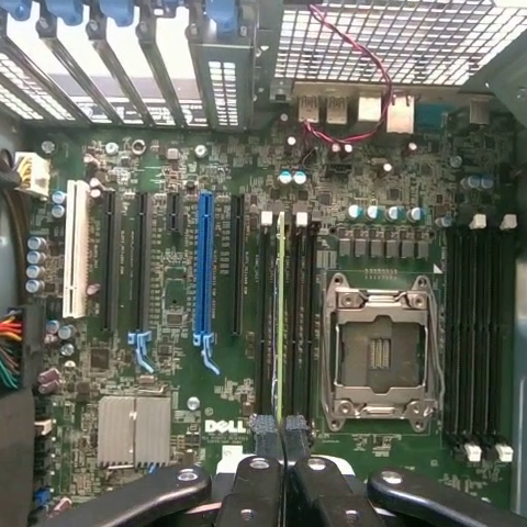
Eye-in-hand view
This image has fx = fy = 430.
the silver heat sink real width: 4.5 centimetres
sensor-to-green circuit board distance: 28.5 centimetres
